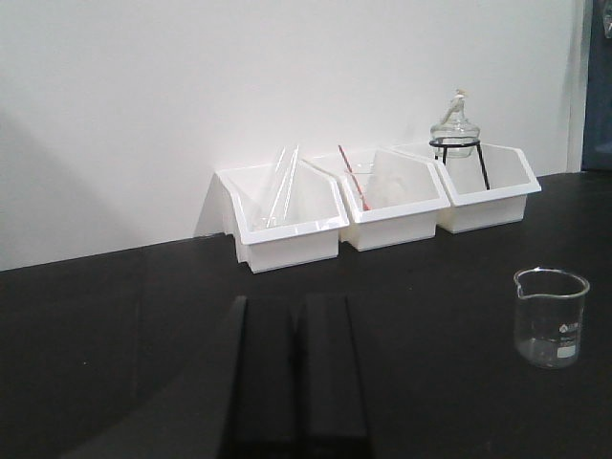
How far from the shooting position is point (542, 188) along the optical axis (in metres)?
0.92

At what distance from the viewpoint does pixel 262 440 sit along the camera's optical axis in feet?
0.24

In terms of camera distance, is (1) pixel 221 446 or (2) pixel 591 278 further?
(2) pixel 591 278

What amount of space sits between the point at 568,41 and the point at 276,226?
0.71 metres

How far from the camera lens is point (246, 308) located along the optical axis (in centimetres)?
10.9

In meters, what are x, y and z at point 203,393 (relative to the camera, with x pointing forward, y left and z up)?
(0.078, 0.015, -0.030)

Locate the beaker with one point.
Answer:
(552, 316)

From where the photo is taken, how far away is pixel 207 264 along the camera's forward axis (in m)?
0.70

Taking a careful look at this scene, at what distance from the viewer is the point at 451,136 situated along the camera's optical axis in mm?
761

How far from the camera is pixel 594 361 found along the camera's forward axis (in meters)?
0.41

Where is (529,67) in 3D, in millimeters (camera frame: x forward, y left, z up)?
(942, -463, 280)

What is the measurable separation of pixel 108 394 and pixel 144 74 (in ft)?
1.62

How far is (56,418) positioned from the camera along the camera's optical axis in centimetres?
39.8

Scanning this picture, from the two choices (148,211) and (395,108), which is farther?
(395,108)

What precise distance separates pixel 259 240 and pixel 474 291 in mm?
269

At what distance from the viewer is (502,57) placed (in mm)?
920

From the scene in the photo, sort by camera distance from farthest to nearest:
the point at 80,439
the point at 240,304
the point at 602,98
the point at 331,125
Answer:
the point at 602,98 → the point at 331,125 → the point at 80,439 → the point at 240,304

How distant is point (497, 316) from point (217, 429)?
48.8cm
